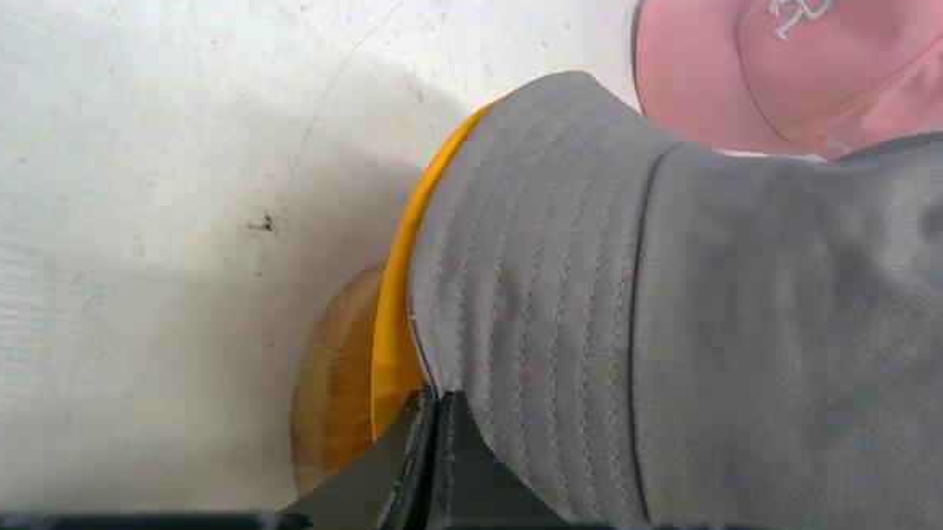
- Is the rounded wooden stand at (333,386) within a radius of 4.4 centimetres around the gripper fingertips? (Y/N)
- N
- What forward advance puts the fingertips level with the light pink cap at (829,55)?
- Approximately 34.8 centimetres.
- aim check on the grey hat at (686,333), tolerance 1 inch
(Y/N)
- N
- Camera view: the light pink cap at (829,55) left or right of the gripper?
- The light pink cap at (829,55)? right.
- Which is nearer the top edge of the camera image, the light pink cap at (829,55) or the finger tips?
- The light pink cap at (829,55) is nearer the top of the camera image than the finger tips.
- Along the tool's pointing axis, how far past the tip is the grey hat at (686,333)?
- 0.6 centimetres in the pointing direction.
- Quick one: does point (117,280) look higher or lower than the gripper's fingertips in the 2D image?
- Point (117,280) is higher in the 2D image.
